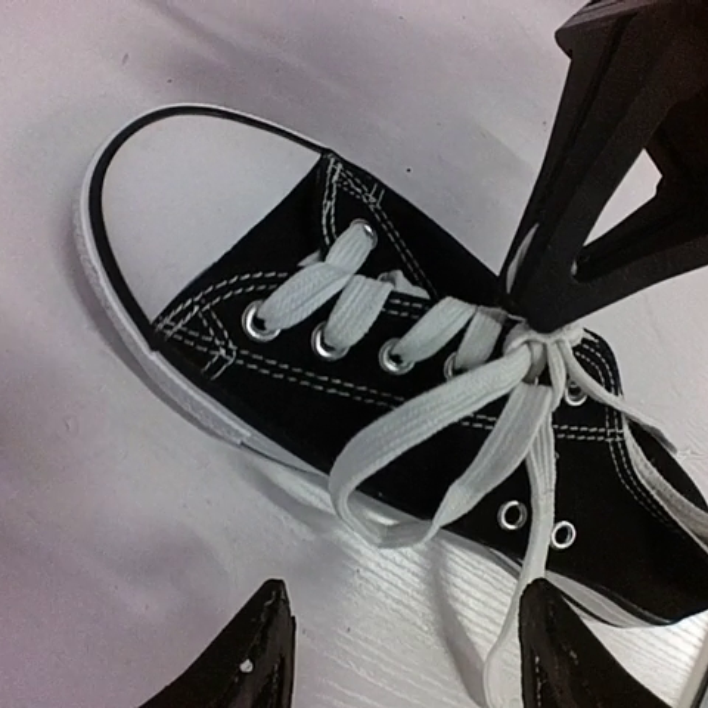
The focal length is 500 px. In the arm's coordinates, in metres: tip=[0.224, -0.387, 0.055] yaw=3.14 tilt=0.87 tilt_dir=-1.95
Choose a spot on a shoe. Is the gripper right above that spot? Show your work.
Shoe: at (295, 306)
Spot straight below the gripper: (344, 572)
Error right in the image ≈ -0.026 m
Error up in the image ≈ 0.063 m
Image right, in the arm's axes = (cos(yaw), sin(yaw)) = (cos(3.14), sin(3.14)) = (-1.000, 0.002)
Image up, in the arm's axes = (-sin(yaw), cos(yaw)) = (-0.002, -1.000)
Move = error right * image right + error up * image up = -0.026 * (-1.000, 0.002) + 0.063 * (-0.002, -1.000) = (0.026, -0.063) m
New position = tip + move = (0.224, -0.387) + (0.026, -0.063) = (0.250, -0.450) m
Length of the move = sqrt(0.026^2 + (-0.063)^2) = 0.068 m
Lined up (within 0.02 m)? 0.068 >= 0.02, so no
